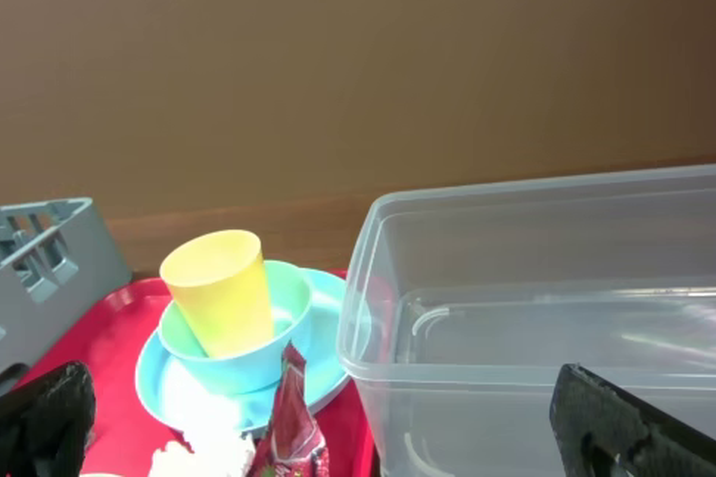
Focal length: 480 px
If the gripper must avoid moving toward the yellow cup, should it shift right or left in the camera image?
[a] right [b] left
a
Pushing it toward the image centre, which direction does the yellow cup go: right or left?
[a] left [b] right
b
